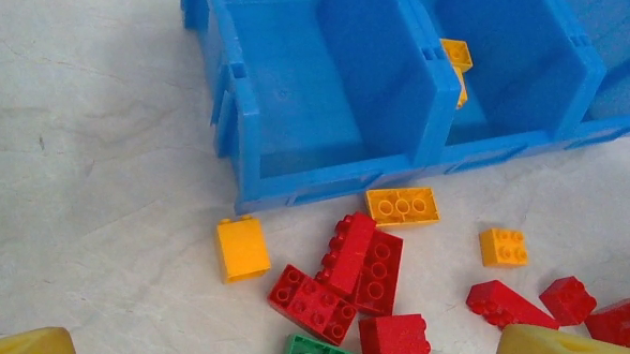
If the yellow brick near 242,252 were exchanged with the red lego near 567,298, would the yellow brick near 242,252 have to travel leftward in the camera's view? no
To crop this photo so the red lego near 567,298 stays in but the yellow brick near 242,252 is cut off, which side should I trim from, left or right? left
